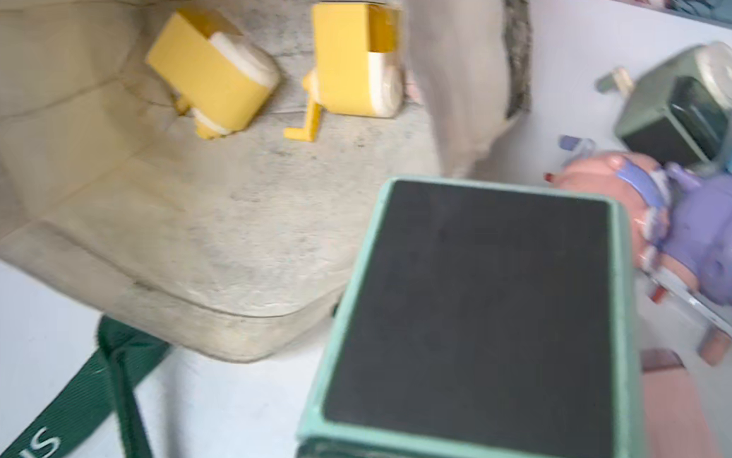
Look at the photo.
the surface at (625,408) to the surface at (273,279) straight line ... 0.319 m.
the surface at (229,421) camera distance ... 0.326 m.
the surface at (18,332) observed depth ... 0.409 m.
